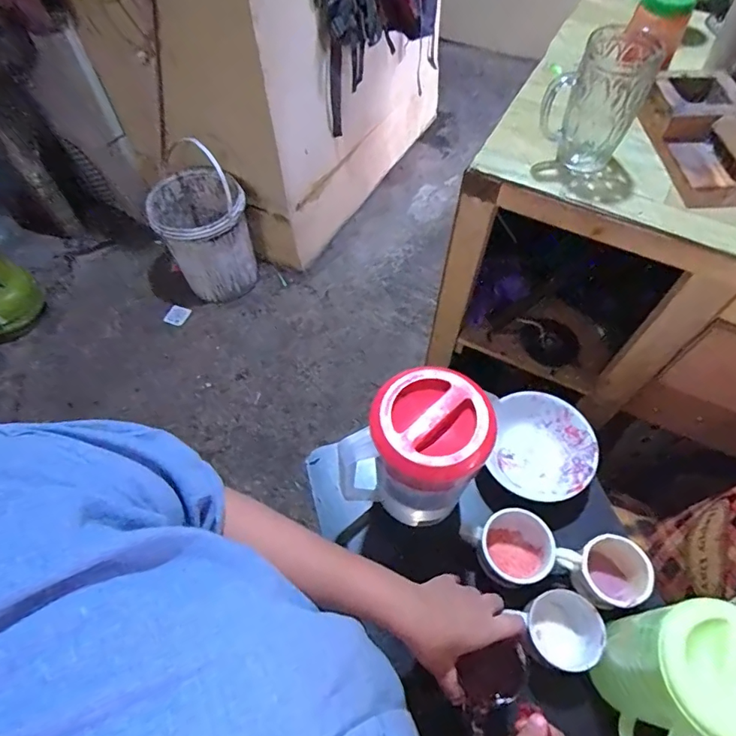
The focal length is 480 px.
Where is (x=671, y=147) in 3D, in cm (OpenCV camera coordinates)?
(36.8, -26.8, 58.7)

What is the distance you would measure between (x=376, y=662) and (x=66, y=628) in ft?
0.92

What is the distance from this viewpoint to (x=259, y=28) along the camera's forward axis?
3.932ft

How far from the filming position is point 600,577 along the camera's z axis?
610 millimetres

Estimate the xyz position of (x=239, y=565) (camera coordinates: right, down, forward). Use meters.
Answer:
(-0.083, 0.127, 0.313)

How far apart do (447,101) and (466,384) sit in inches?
94.52

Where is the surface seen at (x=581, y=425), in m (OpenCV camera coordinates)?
(0.301, 0.081, 0.682)

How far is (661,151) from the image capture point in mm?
594

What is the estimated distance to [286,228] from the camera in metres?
1.81

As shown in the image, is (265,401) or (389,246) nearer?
(265,401)

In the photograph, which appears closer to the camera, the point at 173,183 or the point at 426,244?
the point at 173,183

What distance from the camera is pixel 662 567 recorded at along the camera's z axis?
65.5cm

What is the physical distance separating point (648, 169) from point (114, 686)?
0.69 m

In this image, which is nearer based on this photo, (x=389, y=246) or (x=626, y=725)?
(x=626, y=725)

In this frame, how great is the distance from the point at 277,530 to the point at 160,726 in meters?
0.25

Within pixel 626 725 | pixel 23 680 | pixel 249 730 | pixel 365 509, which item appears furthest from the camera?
pixel 365 509

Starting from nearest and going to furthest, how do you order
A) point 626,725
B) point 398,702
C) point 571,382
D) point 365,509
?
1. point 398,702
2. point 626,725
3. point 365,509
4. point 571,382

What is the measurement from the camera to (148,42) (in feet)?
4.55

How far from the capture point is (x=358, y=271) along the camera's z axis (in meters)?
1.85

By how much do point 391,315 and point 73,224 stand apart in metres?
1.46

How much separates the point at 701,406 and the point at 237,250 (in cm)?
141.1

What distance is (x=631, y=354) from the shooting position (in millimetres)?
691

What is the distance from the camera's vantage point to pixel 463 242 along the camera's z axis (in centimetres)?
68.3
